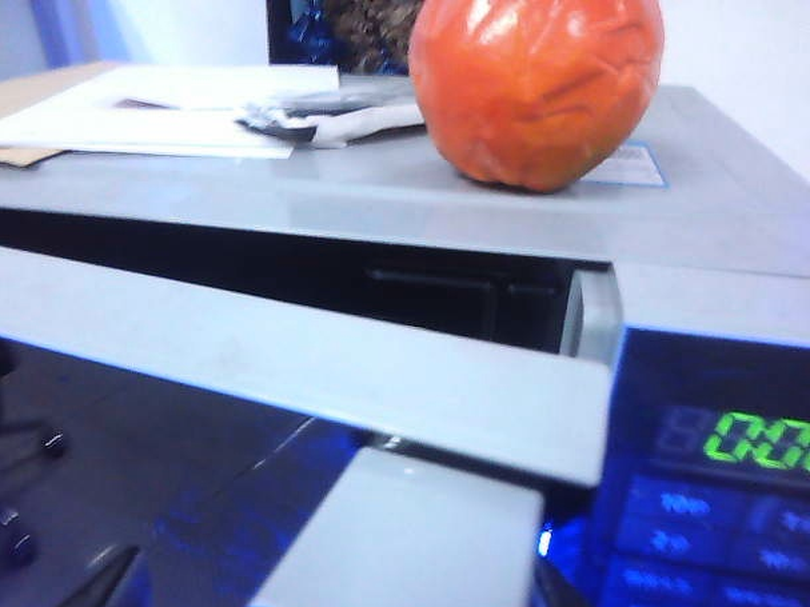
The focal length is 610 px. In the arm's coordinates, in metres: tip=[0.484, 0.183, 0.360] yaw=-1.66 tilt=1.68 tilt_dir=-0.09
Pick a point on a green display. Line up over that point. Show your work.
Green display: pixel (770, 443)
Going straight down, the gripper lands at: (334, 554)
Gap right in the image: about 0.098 m
Gap up in the image: about 0.049 m
Image right, in the arm's axes = (cos(yaw), sin(yaw)) = (cos(-1.66), sin(-1.66)) = (-0.089, -0.996)
Image up, in the arm's axes = (-sin(yaw), cos(yaw)) = (0.996, -0.089)
Move = gap right * image right + gap up * image up = 0.098 * (-0.089, -0.996) + 0.049 * (0.996, -0.089) = (0.040, -0.102) m
Target = tip + move = (0.484, 0.183) + (0.040, -0.102) = (0.524, 0.081) m
Length of the move = sqrt(0.040^2 + (-0.102)^2) = 0.110 m
Already lined up (within 0.02 m)? 0.110 >= 0.02, so no
